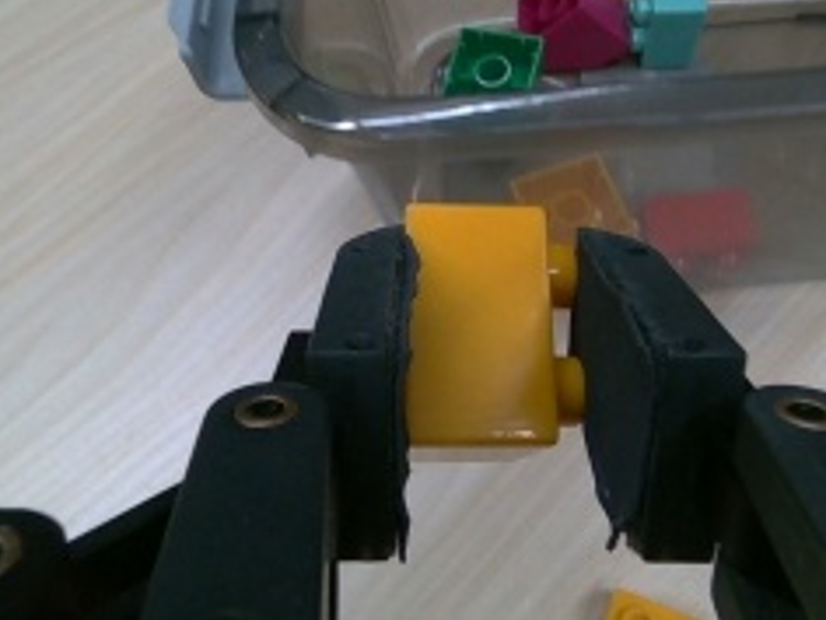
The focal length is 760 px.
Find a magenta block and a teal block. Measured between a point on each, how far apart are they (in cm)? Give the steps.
Magenta block: pixel (572, 8), depth ≈ 28.7 cm
Teal block: pixel (666, 5), depth ≈ 27.2 cm
Offset in the image plane ≈ 3.1 cm
Depth offset = 28.7 - 27.2 = 1.5 cm
Straight-line distance = sqrt(offset in the image plane^2 + depth offset^2) = sqrt(3.1^2 + 1.5^2) = 3.4 cm
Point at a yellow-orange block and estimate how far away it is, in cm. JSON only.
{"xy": [481, 373], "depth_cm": 9.7}
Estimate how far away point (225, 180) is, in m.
0.304
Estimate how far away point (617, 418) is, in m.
0.086
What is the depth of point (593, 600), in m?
0.223
